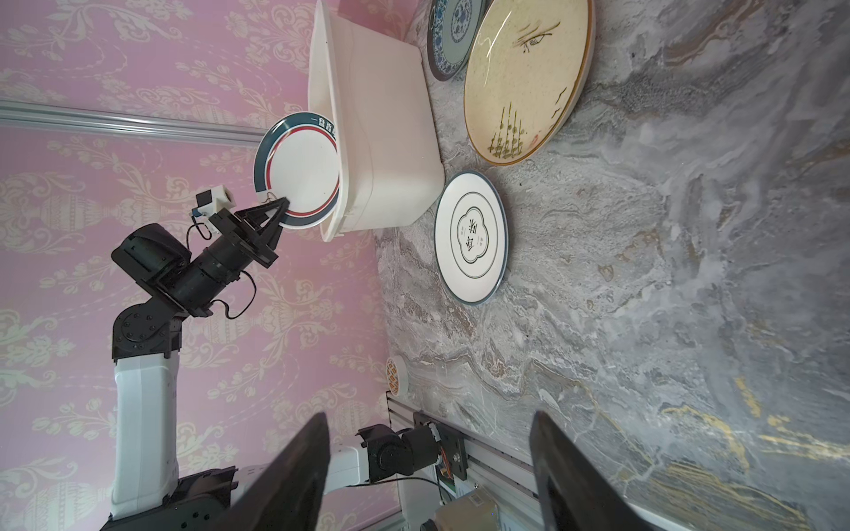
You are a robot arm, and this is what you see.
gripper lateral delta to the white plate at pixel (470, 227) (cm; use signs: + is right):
+6
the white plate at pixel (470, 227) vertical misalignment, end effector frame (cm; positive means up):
-7
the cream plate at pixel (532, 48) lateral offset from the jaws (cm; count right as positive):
+11
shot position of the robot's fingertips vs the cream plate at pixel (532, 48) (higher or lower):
lower
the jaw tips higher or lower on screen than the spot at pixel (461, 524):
higher
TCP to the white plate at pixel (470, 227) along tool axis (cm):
36
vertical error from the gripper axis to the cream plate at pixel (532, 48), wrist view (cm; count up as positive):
+14
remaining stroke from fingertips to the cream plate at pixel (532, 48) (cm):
32
